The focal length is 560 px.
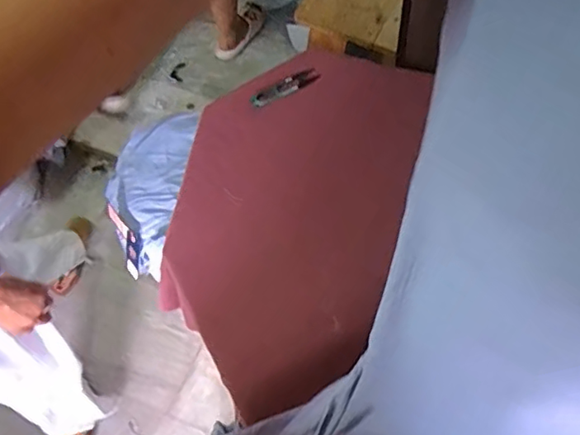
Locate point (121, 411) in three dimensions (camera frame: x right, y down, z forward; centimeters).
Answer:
(-41.4, 47.8, 141.5)

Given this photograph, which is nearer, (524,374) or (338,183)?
(524,374)

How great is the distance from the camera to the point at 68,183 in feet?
5.69

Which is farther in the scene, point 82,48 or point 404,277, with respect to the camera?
point 404,277

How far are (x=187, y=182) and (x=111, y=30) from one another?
453 mm

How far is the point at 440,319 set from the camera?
430 mm

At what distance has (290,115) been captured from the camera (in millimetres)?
774

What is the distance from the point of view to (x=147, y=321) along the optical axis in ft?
5.13

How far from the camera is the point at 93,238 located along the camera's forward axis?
1638mm

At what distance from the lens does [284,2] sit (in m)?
1.67

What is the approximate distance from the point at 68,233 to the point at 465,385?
1.29m

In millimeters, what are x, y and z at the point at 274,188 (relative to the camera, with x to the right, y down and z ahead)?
(-20, -37, 726)

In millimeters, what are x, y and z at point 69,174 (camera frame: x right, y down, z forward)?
(-668, -131, 1732)

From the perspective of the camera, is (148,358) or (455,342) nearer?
(455,342)

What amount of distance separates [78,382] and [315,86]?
2.717 ft

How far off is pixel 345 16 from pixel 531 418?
104.0 cm

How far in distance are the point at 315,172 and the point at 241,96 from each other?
160 mm

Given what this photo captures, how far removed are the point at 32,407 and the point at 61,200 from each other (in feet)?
2.39

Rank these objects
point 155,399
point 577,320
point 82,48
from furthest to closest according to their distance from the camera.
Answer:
point 155,399
point 577,320
point 82,48

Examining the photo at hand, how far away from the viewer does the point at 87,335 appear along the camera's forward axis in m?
1.61

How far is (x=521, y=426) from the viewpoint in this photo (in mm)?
416

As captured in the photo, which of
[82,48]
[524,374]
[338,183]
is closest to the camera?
[82,48]

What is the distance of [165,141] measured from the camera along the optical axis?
1.11m
